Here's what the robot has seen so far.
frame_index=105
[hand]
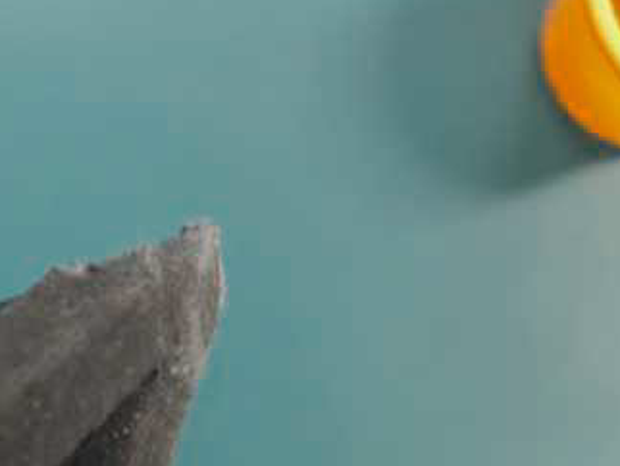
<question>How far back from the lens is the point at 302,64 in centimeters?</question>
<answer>about 28.9cm</answer>
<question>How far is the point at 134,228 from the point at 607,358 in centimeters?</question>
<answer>about 11.3cm</answer>
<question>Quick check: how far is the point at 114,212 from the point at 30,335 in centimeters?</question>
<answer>about 16.2cm</answer>
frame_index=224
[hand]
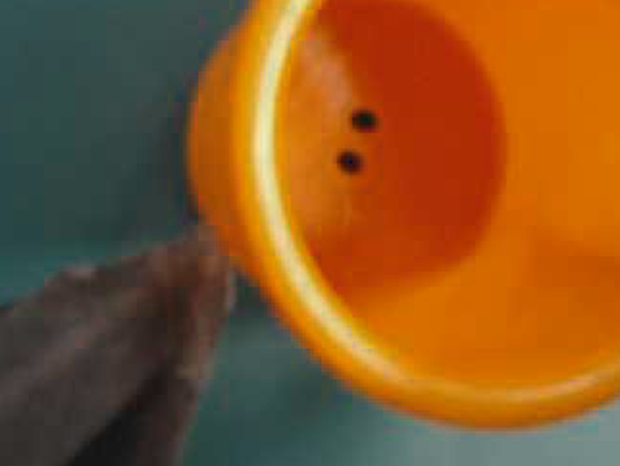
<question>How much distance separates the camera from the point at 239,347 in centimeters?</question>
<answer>about 18.6cm</answer>
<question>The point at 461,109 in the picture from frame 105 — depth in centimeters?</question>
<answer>about 29.0cm</answer>
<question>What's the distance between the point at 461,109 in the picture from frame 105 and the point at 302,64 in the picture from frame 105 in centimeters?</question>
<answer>about 3.9cm</answer>
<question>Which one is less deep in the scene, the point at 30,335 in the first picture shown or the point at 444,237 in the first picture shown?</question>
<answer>the point at 30,335 in the first picture shown</answer>
